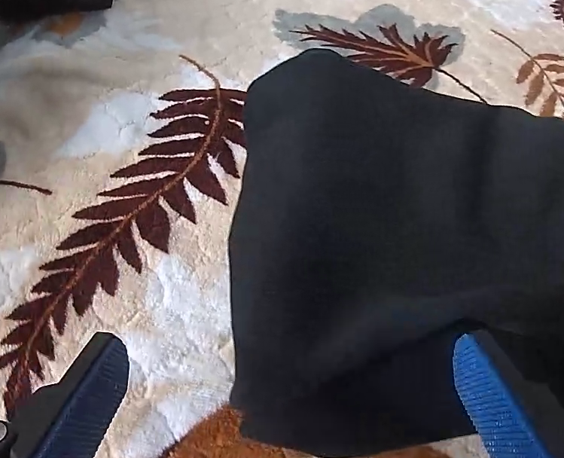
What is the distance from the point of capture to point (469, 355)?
107 mm

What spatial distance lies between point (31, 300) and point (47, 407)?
128 mm

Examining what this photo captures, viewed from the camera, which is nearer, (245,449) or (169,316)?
(245,449)

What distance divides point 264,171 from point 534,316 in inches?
4.74

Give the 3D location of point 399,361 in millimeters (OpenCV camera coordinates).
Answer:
(42, 48, 157)

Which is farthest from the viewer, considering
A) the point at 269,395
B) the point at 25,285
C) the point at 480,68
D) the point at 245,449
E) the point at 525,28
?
the point at 525,28

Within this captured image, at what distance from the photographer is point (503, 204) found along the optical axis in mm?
188

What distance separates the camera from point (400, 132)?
18.9 cm

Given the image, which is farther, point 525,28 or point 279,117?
point 525,28

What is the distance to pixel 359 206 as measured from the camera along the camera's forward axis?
0.175m

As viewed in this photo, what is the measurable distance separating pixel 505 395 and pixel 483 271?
0.094 m

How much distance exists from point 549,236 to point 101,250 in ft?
0.665

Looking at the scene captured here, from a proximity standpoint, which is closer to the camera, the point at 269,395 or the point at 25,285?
the point at 269,395

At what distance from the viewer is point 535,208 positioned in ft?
0.606

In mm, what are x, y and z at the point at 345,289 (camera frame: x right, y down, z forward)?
(22, 22, 162)

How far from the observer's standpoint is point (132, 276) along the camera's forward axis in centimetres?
20.2

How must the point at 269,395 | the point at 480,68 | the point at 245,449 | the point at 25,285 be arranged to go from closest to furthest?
the point at 269,395
the point at 245,449
the point at 25,285
the point at 480,68

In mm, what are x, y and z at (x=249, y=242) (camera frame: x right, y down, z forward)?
(-12, 5, 168)

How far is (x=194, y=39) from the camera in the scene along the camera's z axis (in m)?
0.297

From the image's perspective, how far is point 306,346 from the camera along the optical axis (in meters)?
0.149

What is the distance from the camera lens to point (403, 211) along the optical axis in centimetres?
17.9

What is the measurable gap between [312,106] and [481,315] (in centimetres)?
10.4
